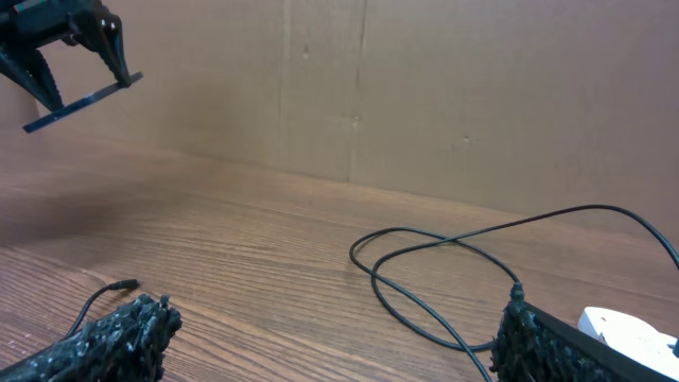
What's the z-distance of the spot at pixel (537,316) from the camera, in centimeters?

Approximately 8.0 cm

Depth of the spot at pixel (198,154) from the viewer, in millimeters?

Approximately 752 mm

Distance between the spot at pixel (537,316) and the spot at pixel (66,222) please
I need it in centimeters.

Approximately 57.7 cm

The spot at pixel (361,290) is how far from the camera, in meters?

Approximately 0.387 m

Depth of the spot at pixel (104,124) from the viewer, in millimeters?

Approximately 809 mm

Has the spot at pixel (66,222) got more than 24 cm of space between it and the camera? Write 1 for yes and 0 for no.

1

